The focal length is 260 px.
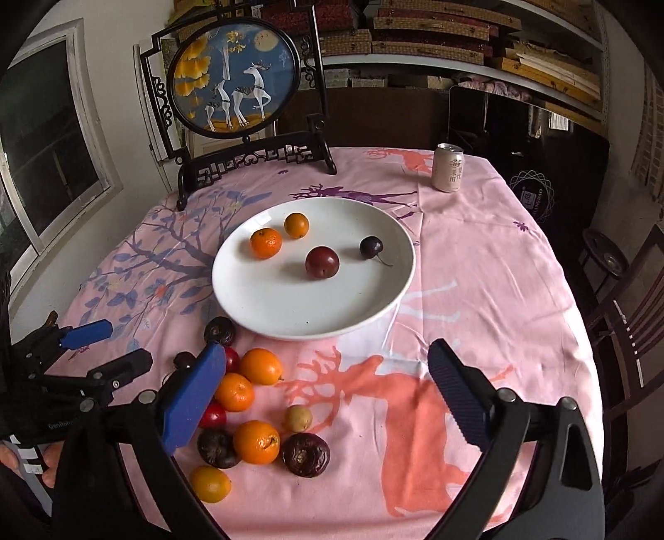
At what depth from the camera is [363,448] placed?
17.8cm

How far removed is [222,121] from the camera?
18.78 inches

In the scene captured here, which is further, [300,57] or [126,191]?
[126,191]

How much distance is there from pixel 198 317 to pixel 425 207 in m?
0.395

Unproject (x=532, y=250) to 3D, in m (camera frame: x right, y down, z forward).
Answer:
(0.323, -0.033, 0.308)

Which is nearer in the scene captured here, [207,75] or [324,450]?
[324,450]

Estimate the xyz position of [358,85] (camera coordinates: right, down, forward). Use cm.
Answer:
(14.5, -90.9, 100.5)

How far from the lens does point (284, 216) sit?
396 millimetres

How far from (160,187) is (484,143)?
1773mm

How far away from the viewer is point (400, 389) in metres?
0.213

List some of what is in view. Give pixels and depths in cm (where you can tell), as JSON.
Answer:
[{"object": "white plate", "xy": [290, 315], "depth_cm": 28.0}, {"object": "red plum", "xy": [321, 261], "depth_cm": 29.4}, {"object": "drink can", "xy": [448, 167], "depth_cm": 42.2}, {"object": "mandarin", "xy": [265, 243], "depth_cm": 33.0}, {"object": "wooden chair", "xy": [623, 315]}, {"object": "dark stand", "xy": [236, 74], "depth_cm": 41.1}]

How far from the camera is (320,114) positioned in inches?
20.33

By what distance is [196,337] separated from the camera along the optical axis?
0.272 metres

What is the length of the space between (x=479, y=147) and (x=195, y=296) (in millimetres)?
1209

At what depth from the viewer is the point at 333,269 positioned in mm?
299

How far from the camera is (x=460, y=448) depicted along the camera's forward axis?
0.160m

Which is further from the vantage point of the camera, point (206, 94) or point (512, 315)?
point (206, 94)

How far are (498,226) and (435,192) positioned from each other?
0.149m
